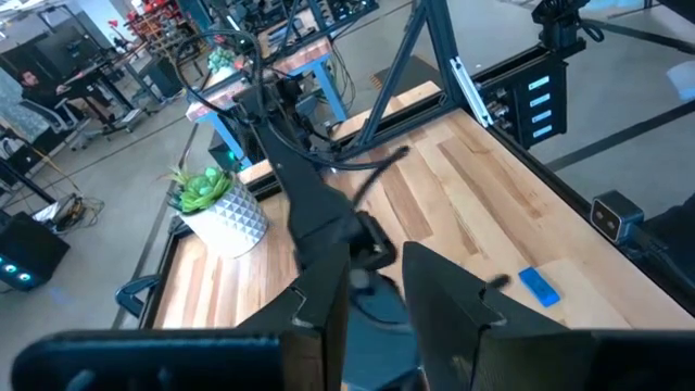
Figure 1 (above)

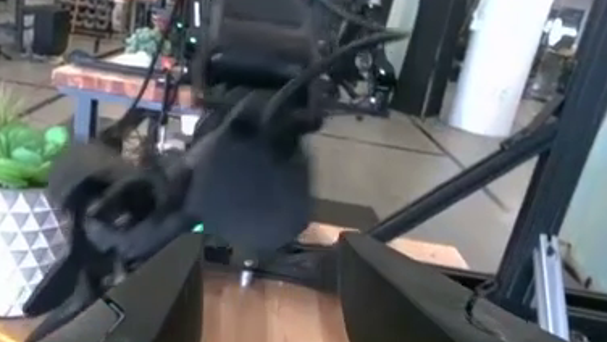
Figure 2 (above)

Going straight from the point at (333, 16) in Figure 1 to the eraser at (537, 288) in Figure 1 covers 2.0 m.
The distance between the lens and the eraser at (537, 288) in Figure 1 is 0.4 m.
